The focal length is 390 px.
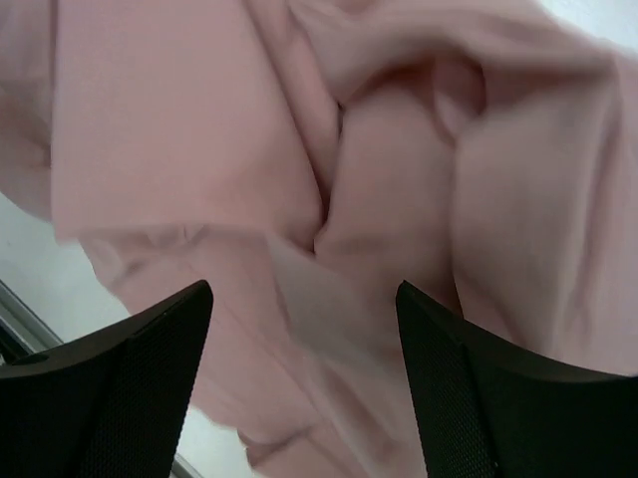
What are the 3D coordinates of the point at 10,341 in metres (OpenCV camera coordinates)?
(-0.324, 0.101, 0.405)

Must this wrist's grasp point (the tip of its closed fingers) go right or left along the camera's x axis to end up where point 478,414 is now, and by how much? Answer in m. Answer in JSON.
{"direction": "right", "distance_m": 0.037}

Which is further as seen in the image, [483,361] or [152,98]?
[152,98]

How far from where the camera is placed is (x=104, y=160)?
0.196 m

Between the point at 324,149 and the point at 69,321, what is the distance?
327mm

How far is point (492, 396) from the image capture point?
0.068m

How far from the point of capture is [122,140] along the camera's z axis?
0.193 meters

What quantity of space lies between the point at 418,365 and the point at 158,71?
18.1 centimetres

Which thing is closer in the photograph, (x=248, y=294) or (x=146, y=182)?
(x=146, y=182)

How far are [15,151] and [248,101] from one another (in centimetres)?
27.8

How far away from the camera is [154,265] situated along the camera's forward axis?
312 mm

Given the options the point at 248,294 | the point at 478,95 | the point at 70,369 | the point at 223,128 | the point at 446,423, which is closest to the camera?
the point at 70,369

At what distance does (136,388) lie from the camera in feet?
0.290

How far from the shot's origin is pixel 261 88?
190 millimetres

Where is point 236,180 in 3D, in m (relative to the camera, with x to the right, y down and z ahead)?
(-0.039, -0.030, 0.184)

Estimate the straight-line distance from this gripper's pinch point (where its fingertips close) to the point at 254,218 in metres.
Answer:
0.051

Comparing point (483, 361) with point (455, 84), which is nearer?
point (483, 361)

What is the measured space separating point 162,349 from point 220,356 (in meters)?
0.229

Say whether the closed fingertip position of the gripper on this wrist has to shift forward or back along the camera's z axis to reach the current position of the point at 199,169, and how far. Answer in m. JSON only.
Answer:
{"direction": "forward", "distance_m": 0.035}

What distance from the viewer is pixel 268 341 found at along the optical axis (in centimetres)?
30.0

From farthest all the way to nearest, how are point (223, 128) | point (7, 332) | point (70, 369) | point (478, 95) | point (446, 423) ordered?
point (7, 332)
point (223, 128)
point (478, 95)
point (446, 423)
point (70, 369)

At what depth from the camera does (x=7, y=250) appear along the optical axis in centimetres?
38.9

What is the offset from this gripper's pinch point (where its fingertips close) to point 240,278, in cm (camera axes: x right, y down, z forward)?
(-5.3, 0.8, 14.4)

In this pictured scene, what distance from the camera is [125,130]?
19.3 centimetres

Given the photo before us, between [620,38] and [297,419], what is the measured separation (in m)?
0.303

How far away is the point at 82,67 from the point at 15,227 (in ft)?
0.851

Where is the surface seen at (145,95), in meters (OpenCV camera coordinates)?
(-0.087, -0.075, 0.192)
